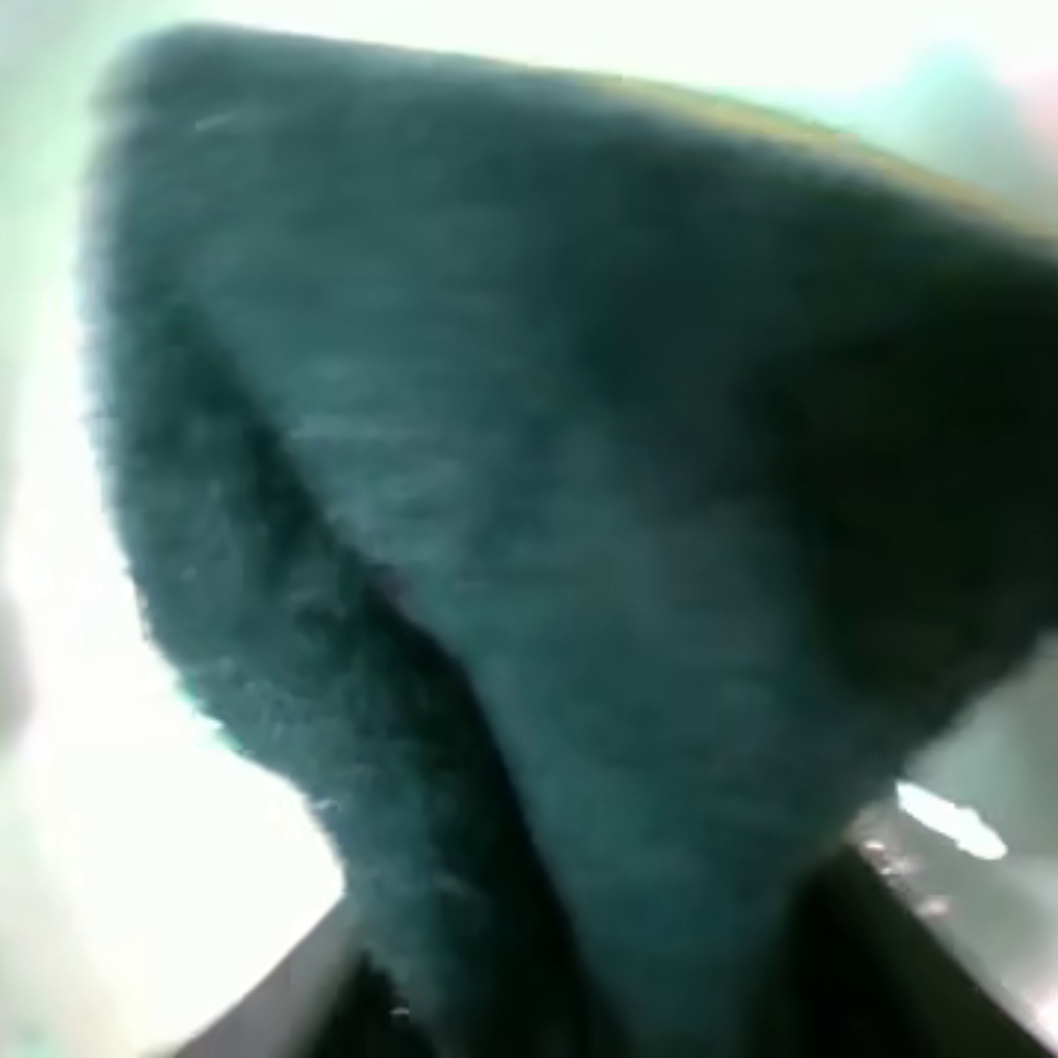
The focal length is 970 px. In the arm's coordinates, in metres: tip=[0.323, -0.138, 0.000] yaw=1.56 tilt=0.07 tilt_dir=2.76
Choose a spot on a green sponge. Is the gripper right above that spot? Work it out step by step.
Green sponge: at (653, 526)
Going straight down, the gripper lands at: (614, 868)
Gap right in the picture ≈ 0.003 m
Gap up in the picture ≈ 0.040 m
Picture right, in the arm's axes = (cos(yaw), sin(yaw)) = (cos(1.56), sin(1.56)) = (0.011, 1.000)
Picture up, in the arm's axes = (-sin(yaw), cos(yaw)) = (-1.000, 0.011)
Move = gap right × picture right + gap up × picture up = 0.003 × (0.011, 1.000) + 0.040 × (-1.000, 0.011) = (-0.040, 0.003) m
Goal = tip + move = (0.323, -0.138) + (-0.040, 0.003) = (0.283, -0.135) m
Length of the move = √((-0.040)² + 0.003²) = 0.040 m
Lined up (within 0.02 m)? 0.040 ≥ 0.02, so no
